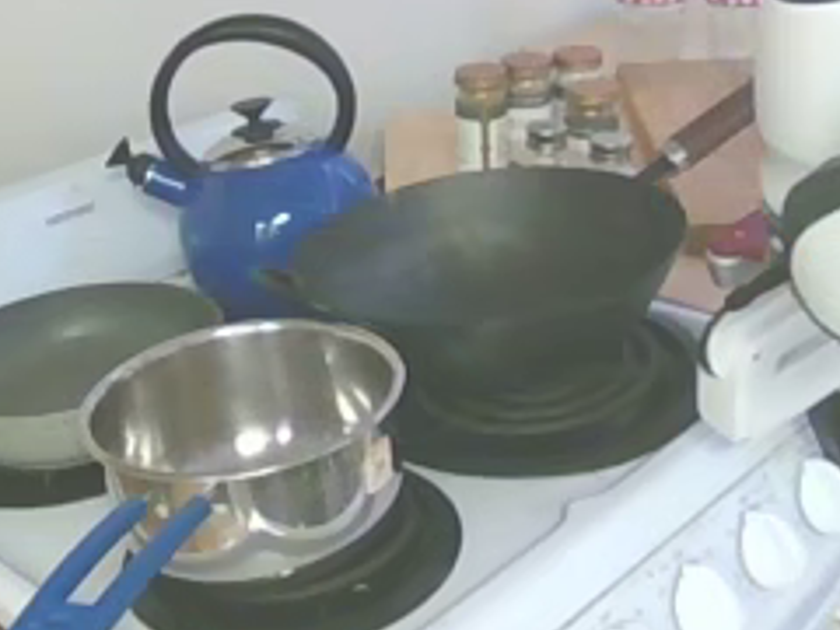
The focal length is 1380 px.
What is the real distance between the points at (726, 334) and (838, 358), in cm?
8.3
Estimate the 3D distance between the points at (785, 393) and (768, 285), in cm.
6.8
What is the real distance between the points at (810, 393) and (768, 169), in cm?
13.4
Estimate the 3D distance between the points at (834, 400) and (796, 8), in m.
0.26
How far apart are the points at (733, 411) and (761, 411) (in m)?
0.02
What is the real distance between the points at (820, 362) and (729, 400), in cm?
6.0
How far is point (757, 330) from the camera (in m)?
0.73
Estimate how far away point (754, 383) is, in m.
0.74
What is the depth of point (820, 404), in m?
0.82
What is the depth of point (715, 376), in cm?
74.9
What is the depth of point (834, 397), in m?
0.80
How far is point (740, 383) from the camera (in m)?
0.73
